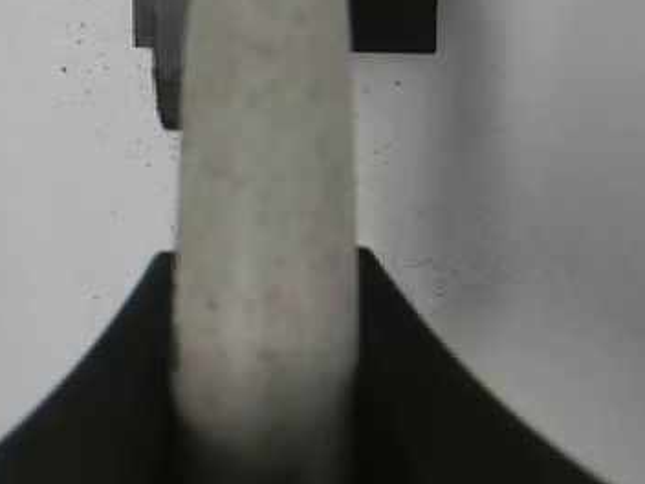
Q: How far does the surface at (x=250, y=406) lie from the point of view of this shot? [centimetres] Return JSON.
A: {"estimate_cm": 9.0}
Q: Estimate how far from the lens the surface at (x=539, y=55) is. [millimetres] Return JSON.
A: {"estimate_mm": 240}
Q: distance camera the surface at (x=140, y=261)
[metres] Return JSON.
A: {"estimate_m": 0.258}
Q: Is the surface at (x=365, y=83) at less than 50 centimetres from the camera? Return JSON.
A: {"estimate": true}
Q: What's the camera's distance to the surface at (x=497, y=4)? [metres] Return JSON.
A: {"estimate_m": 0.235}
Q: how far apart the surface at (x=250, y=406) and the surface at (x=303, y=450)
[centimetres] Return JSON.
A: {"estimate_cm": 0.7}
